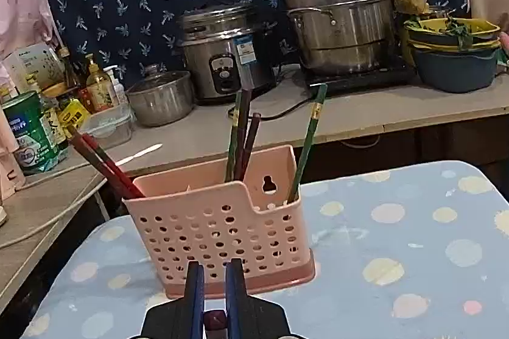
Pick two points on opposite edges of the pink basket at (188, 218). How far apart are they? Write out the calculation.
Physical size ~ 17.8 cm
Edges: (145, 245), (302, 212)
Size in the image = sqrt((302 - 145)**2 + (245 - 212)**2) = 160 px
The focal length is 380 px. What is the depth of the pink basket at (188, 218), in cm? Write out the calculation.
Depth = focal length * physical size / size in the image = 380 * 17.8 / 160 = 42.3 cm
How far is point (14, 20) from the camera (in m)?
1.040
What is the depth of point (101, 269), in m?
0.544
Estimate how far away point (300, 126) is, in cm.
74.9
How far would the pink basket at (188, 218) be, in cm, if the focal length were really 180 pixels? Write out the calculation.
Depth = focal length * physical size / size in the image = 180 * 17.8 / 160 = 20.0 cm
